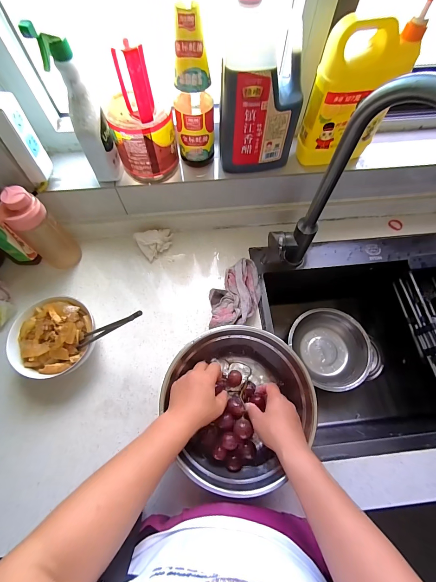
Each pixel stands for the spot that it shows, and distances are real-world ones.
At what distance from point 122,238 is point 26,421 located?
42.3cm

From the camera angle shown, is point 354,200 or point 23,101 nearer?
point 23,101

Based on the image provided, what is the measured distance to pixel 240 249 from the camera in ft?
2.16

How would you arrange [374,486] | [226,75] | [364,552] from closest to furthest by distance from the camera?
[364,552] < [226,75] < [374,486]

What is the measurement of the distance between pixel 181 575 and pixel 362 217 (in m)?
0.75

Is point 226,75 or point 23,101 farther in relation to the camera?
point 23,101

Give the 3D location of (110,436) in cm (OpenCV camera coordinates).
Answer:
(-19.8, 26.8, 49.9)

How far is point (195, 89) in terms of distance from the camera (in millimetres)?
428

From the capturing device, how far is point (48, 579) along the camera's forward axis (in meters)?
0.25

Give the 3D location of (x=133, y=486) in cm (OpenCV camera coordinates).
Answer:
(-10.2, 23.6, 32.8)

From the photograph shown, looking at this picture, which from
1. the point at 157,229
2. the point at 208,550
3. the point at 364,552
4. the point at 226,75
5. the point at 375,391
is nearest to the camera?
the point at 364,552

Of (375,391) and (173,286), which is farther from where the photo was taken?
(375,391)

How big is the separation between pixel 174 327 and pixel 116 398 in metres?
0.17

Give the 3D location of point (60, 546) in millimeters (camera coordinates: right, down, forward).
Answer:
(-153, 249, 265)

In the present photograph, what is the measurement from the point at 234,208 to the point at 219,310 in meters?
0.24

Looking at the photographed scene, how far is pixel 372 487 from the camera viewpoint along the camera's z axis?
1.528ft

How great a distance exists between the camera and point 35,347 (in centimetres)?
49.0

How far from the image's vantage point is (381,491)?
1.522ft

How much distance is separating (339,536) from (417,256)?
0.60 m

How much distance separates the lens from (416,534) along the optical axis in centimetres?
120.4

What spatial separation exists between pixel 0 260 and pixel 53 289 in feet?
0.49

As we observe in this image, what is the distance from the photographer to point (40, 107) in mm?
502

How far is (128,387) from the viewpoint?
20.85 inches
